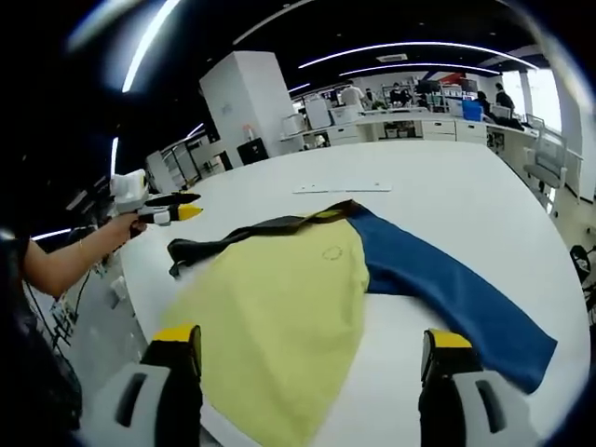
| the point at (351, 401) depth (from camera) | 141 mm |
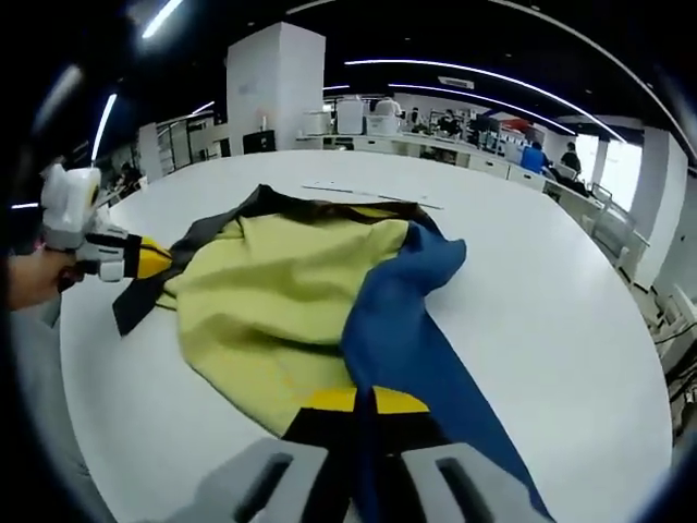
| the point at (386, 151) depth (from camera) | 1949 mm |
